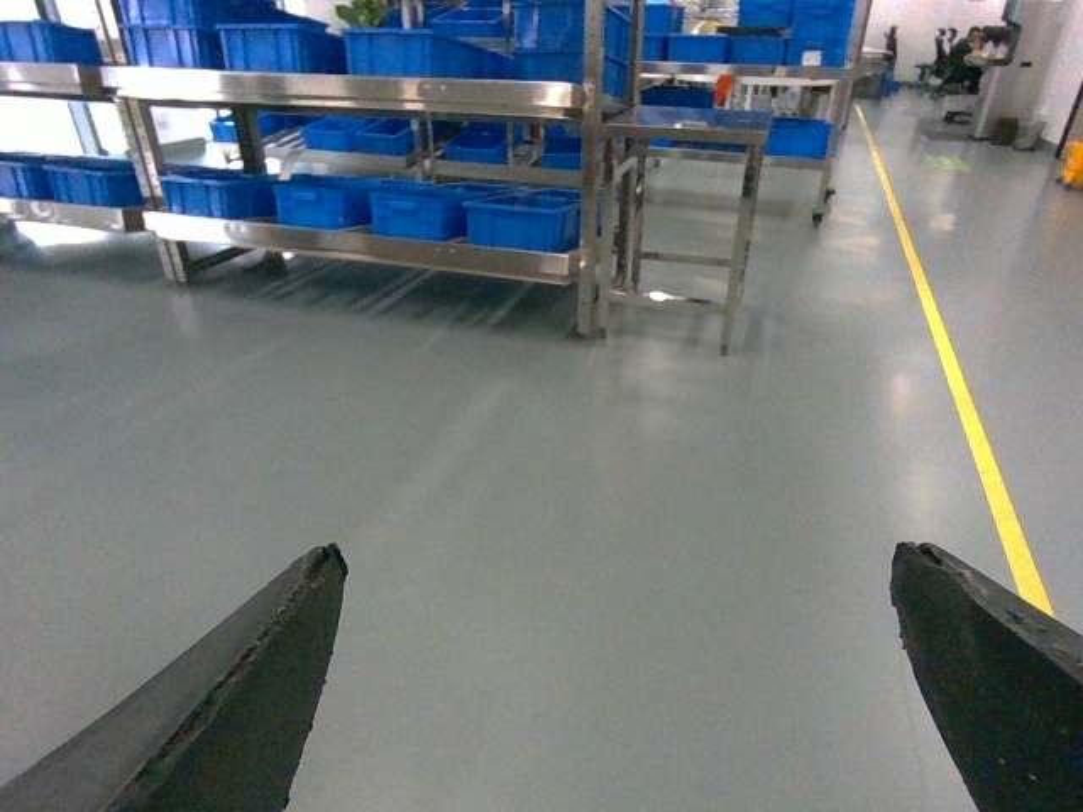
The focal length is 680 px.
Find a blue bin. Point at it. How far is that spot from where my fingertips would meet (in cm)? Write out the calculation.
Where the fingertips would meet: at (612, 573), depth ~ 10.1 cm
Blue bin: at (532, 220), depth ~ 234.6 cm
Ahead = object depth - fingertip depth = 234.6 - 10.1 = 224.5 cm
Right of the fingertips ~ -7.6 cm
Down from the fingertips ~ -70.8 cm
Distance = sqrt(ahead**2 + right**2 + down**2) = sqrt(224.5**2 + (-7.6)**2 + (-70.8)**2) = 235.5 cm
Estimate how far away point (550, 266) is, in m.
2.39
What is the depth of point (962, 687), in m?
0.09
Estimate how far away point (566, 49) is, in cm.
247.7
